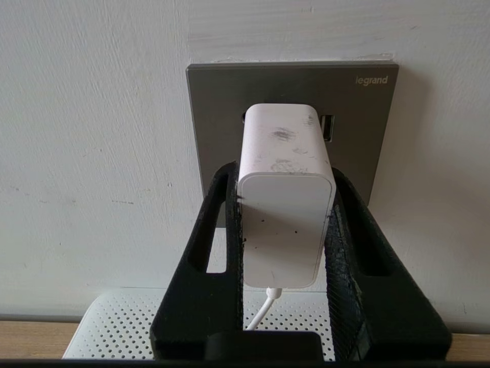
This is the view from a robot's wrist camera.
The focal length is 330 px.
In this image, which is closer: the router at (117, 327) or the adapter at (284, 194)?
The adapter is in front.
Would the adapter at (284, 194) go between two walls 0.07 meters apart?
Yep
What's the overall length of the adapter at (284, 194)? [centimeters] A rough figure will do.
Somewhere around 7 centimeters.
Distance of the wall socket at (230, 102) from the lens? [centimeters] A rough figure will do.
The wall socket at (230, 102) sits about 13 centimeters away.
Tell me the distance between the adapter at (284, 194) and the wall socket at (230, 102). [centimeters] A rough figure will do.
roughly 5 centimeters
